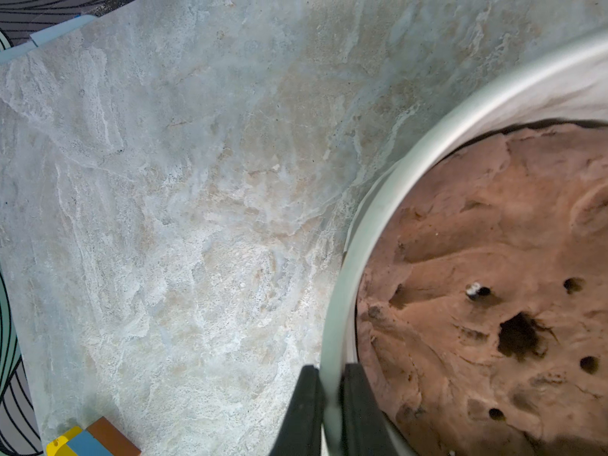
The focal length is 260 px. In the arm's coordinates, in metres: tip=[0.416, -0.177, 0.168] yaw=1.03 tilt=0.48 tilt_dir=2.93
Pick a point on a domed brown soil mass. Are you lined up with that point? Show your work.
Domed brown soil mass: at (558, 216)
Where the gripper would land: (333, 375)
Gap right in the picture ~ 0.090 m
Gap up in the picture ~ 0.055 m
Picture right, in the arm's axes = (cos(yaw), sin(yaw)) = (cos(1.03), sin(1.03)) = (0.515, 0.857)
Picture up, in the arm's axes = (-sin(yaw), cos(yaw)) = (-0.857, 0.515)
Move = gap right * picture right + gap up * picture up = 0.090 * (0.515, 0.857) + 0.055 * (-0.857, 0.515) = (-0.001, 0.105) m
New position = tip + move = (0.416, -0.177) + (-0.001, 0.105) = (0.415, -0.072) m
Distance to move = sqrt((-0.001)**2 + 0.105**2) = 0.105 m
Lined up (within 0.02 m)? 0.105 >= 0.02, so no
